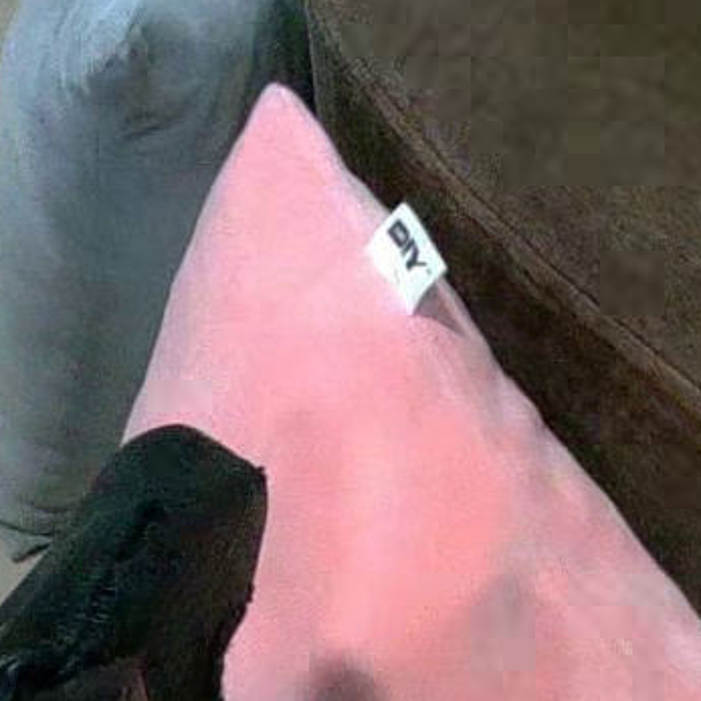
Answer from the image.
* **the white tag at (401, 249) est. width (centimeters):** 1.5
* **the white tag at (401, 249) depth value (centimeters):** 21.0
